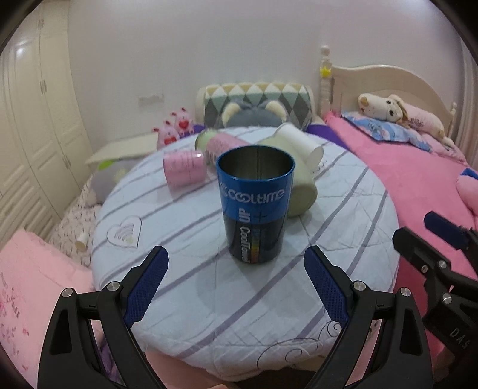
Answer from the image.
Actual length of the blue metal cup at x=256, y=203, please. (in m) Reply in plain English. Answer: Measured end to end, the blue metal cup at x=256, y=203 is approximately 0.121m.
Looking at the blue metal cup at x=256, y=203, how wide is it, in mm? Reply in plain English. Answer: Measured across, the blue metal cup at x=256, y=203 comes to 59mm.
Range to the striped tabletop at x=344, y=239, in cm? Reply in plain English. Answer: In this image, the depth of the striped tabletop at x=344, y=239 is roughly 19.7cm.
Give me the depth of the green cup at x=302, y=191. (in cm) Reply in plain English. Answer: The green cup at x=302, y=191 sits 21.2cm from the camera.
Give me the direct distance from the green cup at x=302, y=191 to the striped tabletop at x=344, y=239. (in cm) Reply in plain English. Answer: Straight-line distance, the green cup at x=302, y=191 to the striped tabletop at x=344, y=239: 8.3cm.
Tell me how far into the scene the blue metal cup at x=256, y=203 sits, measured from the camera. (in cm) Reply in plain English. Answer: The blue metal cup at x=256, y=203 appears at a camera distance of 13.8cm.
